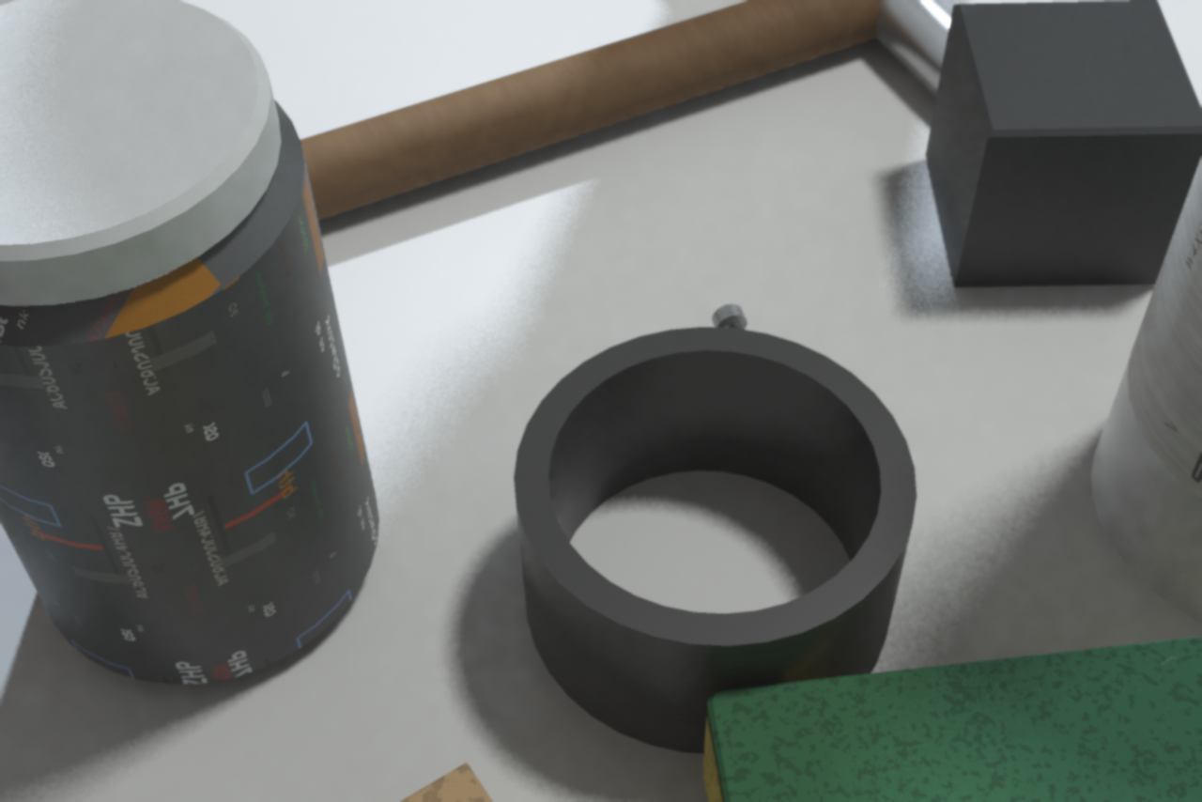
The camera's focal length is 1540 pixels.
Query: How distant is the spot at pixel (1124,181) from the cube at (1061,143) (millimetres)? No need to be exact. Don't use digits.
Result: twenty-five millimetres
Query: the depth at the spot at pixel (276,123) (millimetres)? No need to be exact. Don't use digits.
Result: two hundred ninety-nine millimetres
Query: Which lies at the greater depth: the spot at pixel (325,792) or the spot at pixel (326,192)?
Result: the spot at pixel (326,192)
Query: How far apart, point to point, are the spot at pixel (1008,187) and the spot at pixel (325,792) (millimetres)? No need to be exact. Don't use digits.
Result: two hundred forty-one millimetres
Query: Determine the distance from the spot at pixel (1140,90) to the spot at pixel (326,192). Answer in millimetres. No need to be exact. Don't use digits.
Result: two hundred thirty-five millimetres
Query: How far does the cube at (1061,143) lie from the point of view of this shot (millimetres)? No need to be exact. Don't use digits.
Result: four hundred fourteen millimetres
